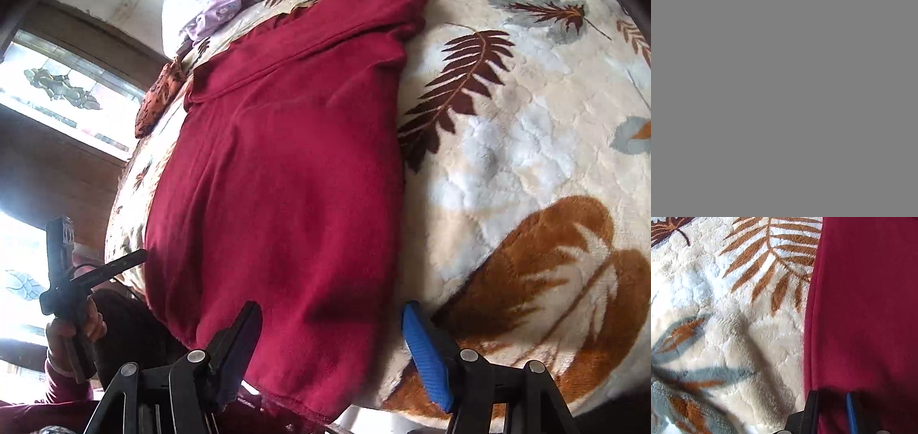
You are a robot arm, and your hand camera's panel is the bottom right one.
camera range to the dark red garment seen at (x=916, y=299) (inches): 6.0
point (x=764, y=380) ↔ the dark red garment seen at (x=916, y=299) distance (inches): 5.7
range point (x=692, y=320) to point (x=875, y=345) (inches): 5.4
